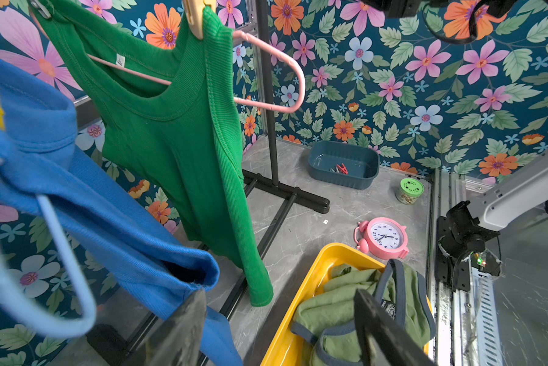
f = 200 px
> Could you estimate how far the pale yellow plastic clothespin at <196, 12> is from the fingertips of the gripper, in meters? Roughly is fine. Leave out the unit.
0.17
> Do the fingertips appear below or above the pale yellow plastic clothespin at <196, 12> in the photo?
below
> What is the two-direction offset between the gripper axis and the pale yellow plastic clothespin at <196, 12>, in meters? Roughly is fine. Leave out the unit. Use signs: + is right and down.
[-0.06, -0.12]
